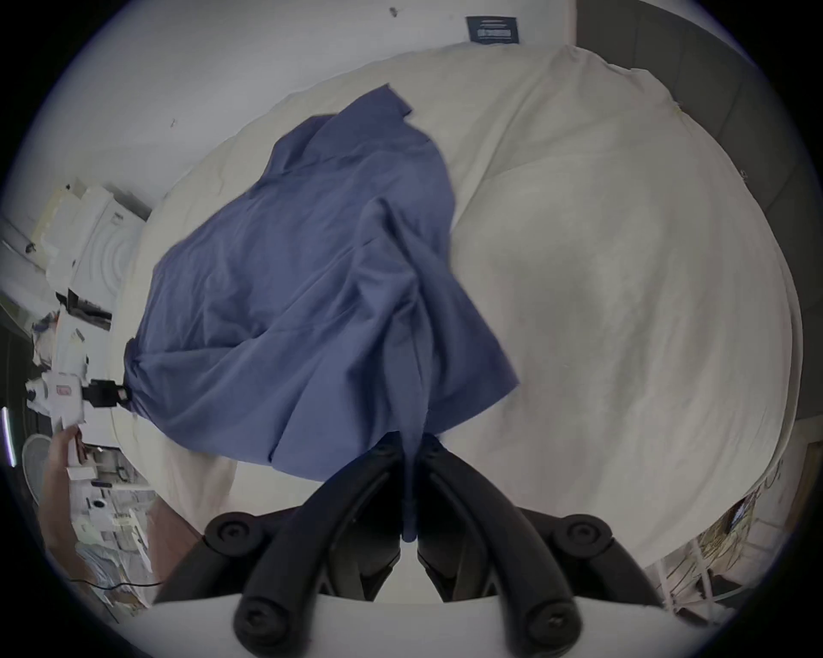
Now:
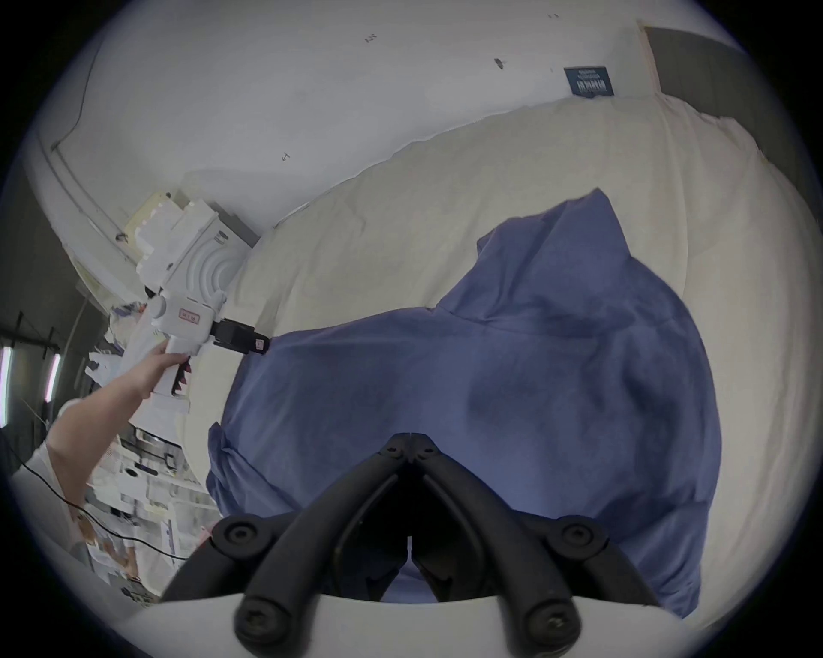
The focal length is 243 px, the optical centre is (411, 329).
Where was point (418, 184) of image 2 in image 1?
[271, 139]
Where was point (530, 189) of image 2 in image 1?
hidden
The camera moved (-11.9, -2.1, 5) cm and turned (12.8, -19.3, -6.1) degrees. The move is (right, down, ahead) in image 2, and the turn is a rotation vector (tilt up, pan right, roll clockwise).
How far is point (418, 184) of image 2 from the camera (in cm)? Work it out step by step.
Match in image 1: (271, 139)
Lens distortion: too large to triangulate
Estimated depth ~ 43.7 cm
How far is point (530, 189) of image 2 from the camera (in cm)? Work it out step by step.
Match in image 1: hidden, so can't triangulate
Estimated depth ~ 26.7 cm
